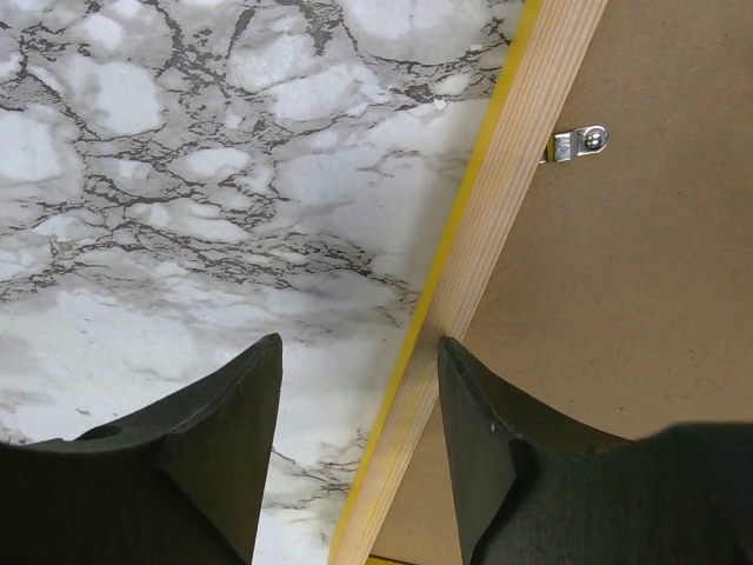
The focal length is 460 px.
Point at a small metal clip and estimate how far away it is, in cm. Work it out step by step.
Pixel: (590, 140)
Edge pixels: (545, 151), (607, 136)
Apparent size = √((607 - 545)² + (151 - 136)²) = 64 px
Actual size ≈ 1.7 cm
Depth = focal length · actual size / apparent size = 460 · 1.7 / 64 = 12.2 cm
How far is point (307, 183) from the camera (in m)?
0.150
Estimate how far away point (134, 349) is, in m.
0.185
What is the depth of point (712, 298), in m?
0.148
